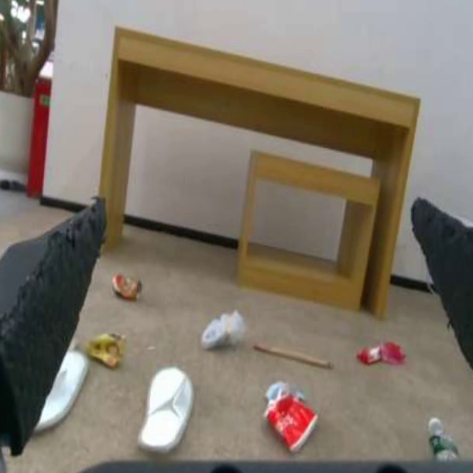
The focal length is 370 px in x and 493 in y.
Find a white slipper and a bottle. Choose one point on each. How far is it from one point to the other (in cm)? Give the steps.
White slipper: at (172, 391), depth ≈ 84.2 cm
Bottle: at (443, 445), depth ≈ 85.0 cm
Difference in the image plane ≈ 62.9 cm
Depth difference = 85.0 − 84.2 = 0.8 cm
Straight-line distance = √(difference in the image plane² + depth difference²) = √(62.9² + 0.8²) = 62.9 cm
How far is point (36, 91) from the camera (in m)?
2.29
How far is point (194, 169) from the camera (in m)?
2.22
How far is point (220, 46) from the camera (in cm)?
215.1
